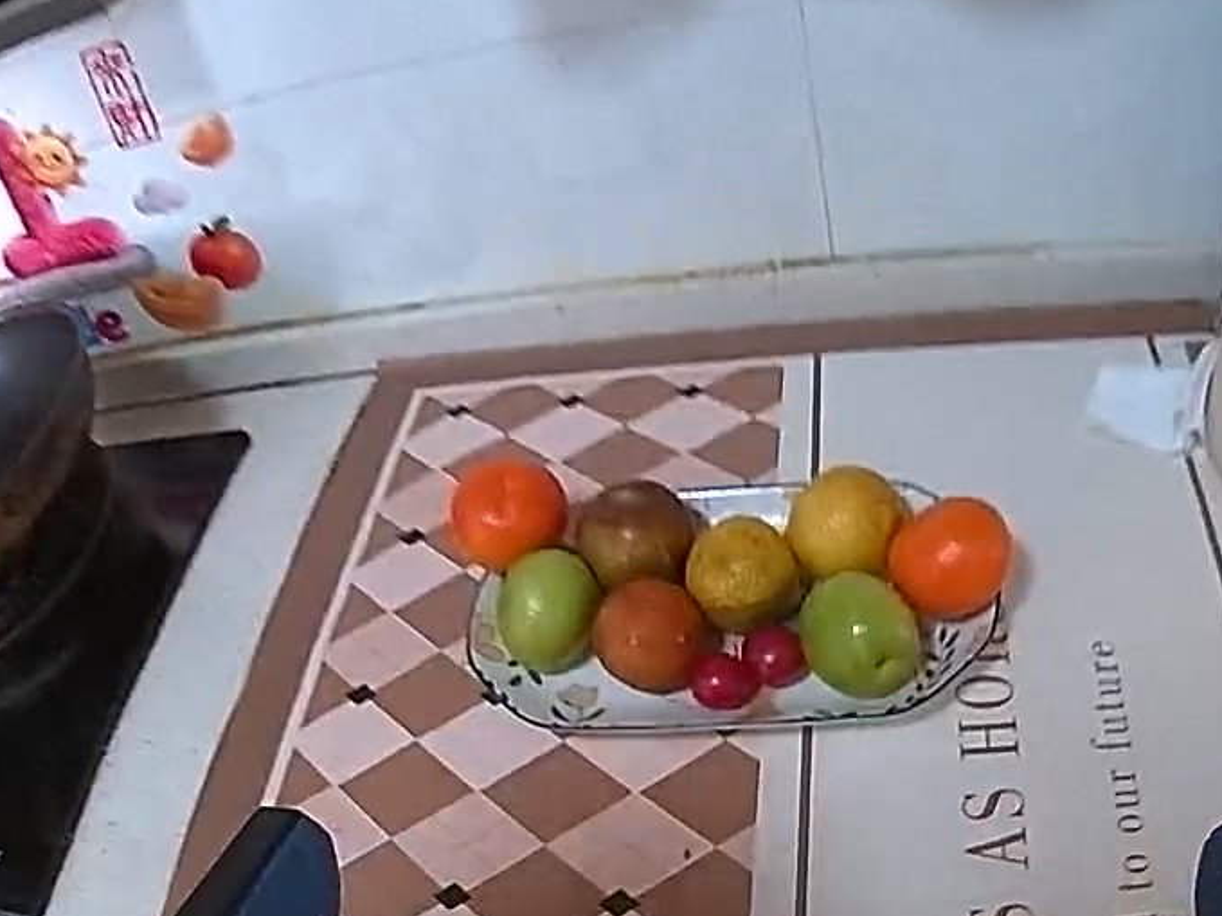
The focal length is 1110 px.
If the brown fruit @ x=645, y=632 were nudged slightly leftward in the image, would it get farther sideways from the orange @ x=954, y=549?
yes
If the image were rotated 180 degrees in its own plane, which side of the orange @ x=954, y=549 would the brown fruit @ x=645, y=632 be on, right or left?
right
